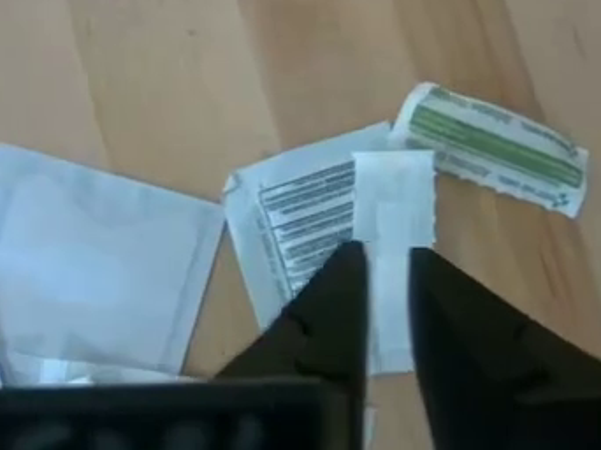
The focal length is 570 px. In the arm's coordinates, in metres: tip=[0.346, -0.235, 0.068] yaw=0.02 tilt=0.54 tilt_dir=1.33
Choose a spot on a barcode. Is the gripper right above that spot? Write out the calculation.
Barcode: at (329, 227)
Where the gripper would land: (351, 270)
Gap right in the picture ≈ -0.006 m
Gap up in the picture ≈ 0.011 m
Picture right, in the arm's axes = (cos(yaw), sin(yaw)) = (cos(0.02), sin(0.02)) = (1.000, 0.020)
Picture up, in the arm's axes = (-sin(yaw), cos(yaw)) = (-0.020, 1.000)
Move = gap right × picture right + gap up × picture up = -0.006 × (1.000, 0.020) + 0.011 × (-0.020, 1.000) = (-0.006, 0.011) m
Goal = tip + move = (0.346, -0.235) + (-0.006, 0.011) = (0.340, -0.224) m
Length of the move = √((-0.006)² + 0.011²) = 0.013 m
Lined up (within 0.02 m)? 0.013 < 0.02, so yes
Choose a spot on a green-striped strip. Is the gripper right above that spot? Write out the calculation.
Green-striped strip: at (492, 150)
Where the gripper would land: (351, 270)
Gap right in the picture ≈ 0.042 m
Gap up in the picture ≈ 0.034 m
Picture right, in the arm's axes = (cos(yaw), sin(yaw)) = (cos(0.02), sin(0.02)) = (1.000, 0.020)
Picture up, in the arm's axes = (-sin(yaw), cos(yaw)) = (-0.020, 1.000)
Move = gap right × picture right + gap up × picture up = 0.042 × (1.000, 0.020) + 0.034 × (-0.020, 1.000) = (0.041, 0.035) m
Goal = tip + move = (0.346, -0.235) + (0.041, 0.035) = (0.387, -0.200) m
Length of the move = √(0.041² + 0.035²) = 0.054 m
Lined up (within 0.02 m)? 0.054 ≥ 0.02, so no
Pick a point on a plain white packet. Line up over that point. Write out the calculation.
Plain white packet: at (83, 262)
Where the gripper would land: (351, 270)
Gap right in the picture ≈ -0.072 m
Gap up in the picture ≈ 0.001 m
Picture right, in the arm's axes = (cos(yaw), sin(yaw)) = (cos(0.02), sin(0.02)) = (1.000, 0.020)
Picture up, in the arm's axes = (-sin(yaw), cos(yaw)) = (-0.020, 1.000)
Move = gap right × picture right + gap up × picture up = -0.072 × (1.000, 0.020) + 0.001 × (-0.020, 1.000) = (-0.072, 0.000) m
Goal = tip + move = (0.346, -0.235) + (-0.072, 0.000) = (0.274, -0.235) m
Length of the move = √((-0.072)² + 0.000²) = 0.072 m
Already lined up (within 0.02 m)? 0.072 ≥ 0.02, so no
